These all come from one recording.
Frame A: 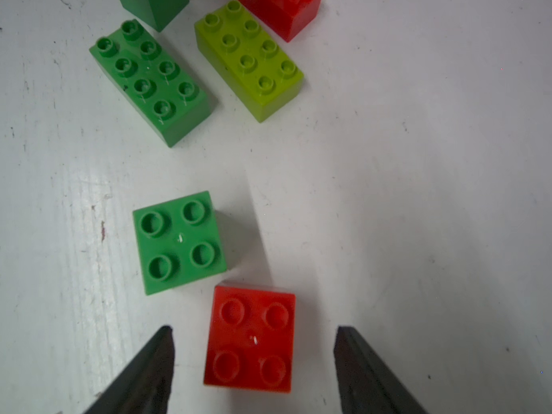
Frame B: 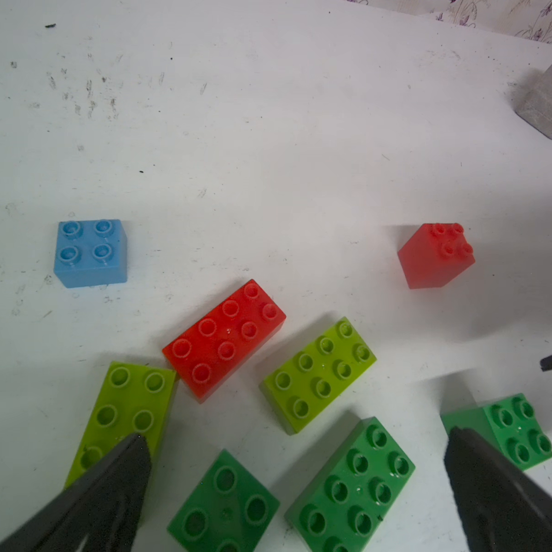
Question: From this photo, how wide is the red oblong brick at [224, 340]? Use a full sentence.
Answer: Side to side, the width of the red oblong brick at [224, 340] is about 31 mm.

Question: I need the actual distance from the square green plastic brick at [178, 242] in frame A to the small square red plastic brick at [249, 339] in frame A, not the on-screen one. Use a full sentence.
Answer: Between the square green plastic brick at [178, 242] in frame A and the small square red plastic brick at [249, 339] in frame A, the distance is 48 mm.

